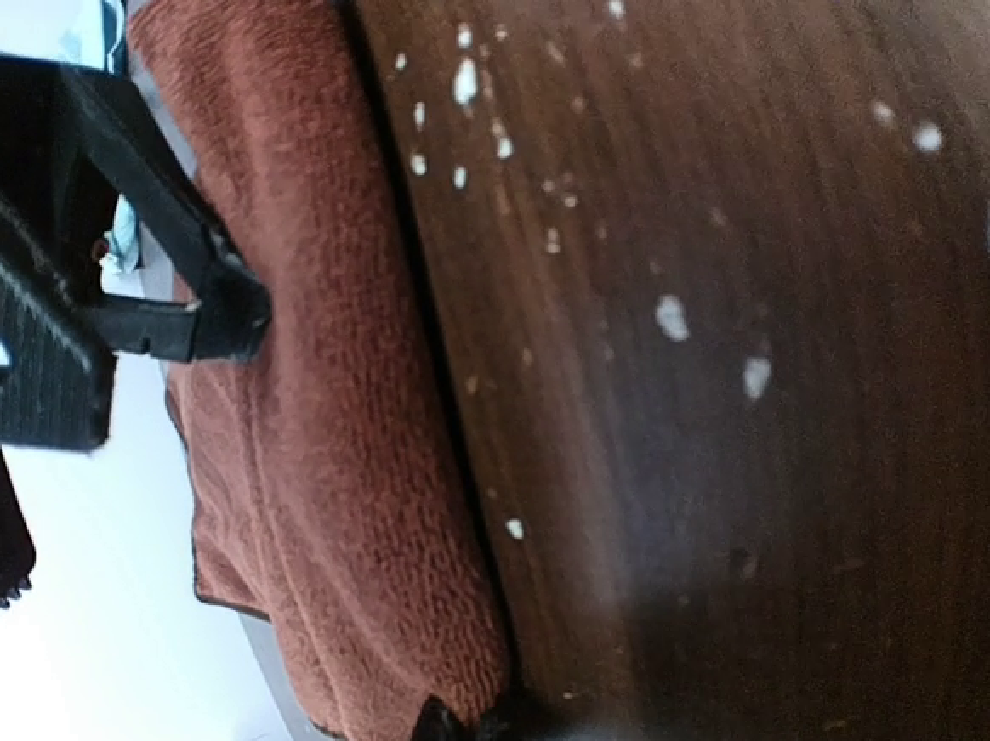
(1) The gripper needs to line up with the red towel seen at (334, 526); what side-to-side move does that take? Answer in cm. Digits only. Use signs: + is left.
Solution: 2.1
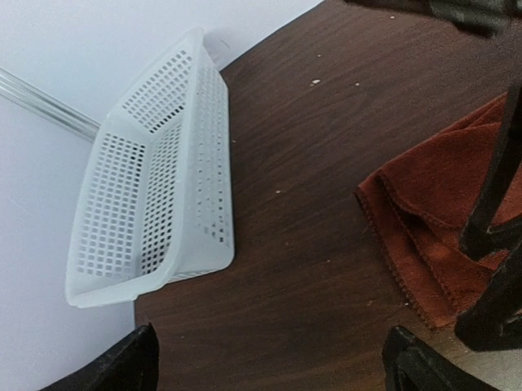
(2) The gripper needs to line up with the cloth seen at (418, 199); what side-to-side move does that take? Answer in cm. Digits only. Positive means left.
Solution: -11.2
